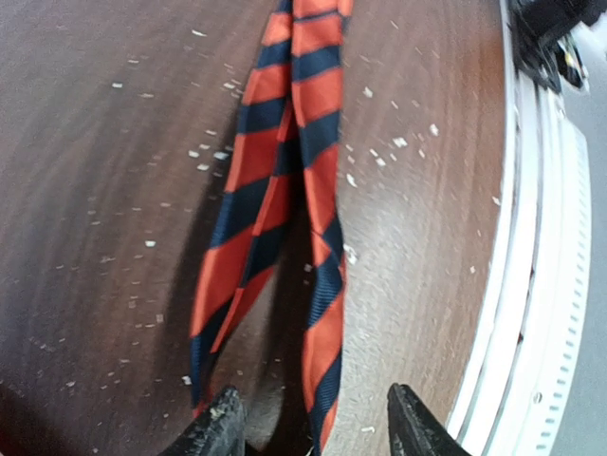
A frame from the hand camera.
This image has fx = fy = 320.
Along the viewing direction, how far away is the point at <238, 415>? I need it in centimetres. 8.6 cm.
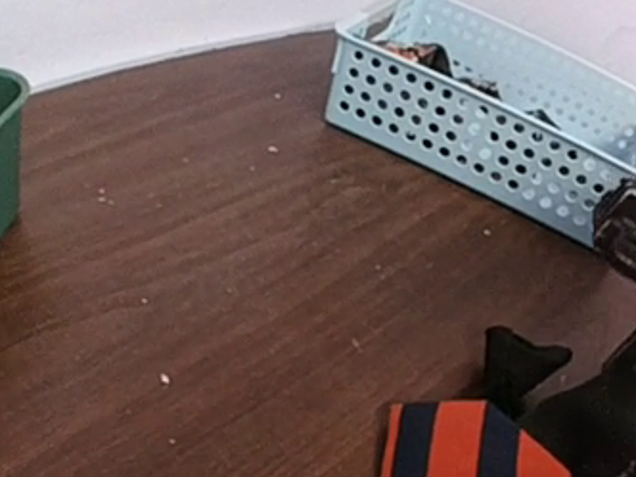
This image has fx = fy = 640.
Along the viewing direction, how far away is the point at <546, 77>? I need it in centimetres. 61.4 cm.
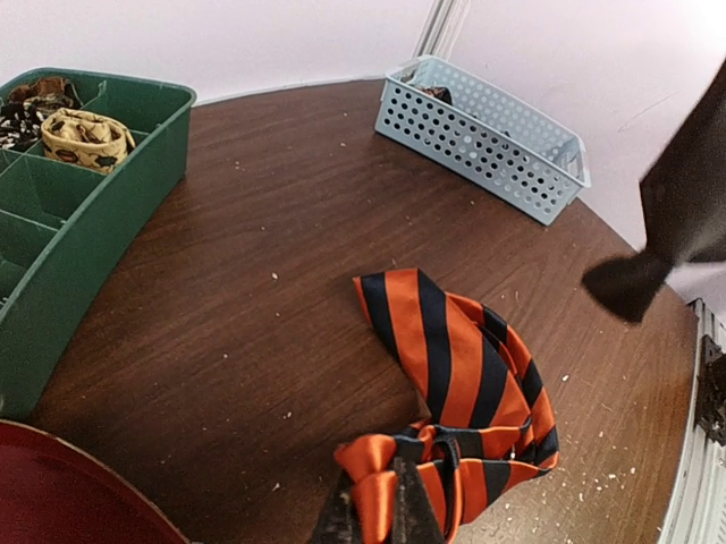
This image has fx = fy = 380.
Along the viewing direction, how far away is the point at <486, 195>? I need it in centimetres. 46.8 cm.
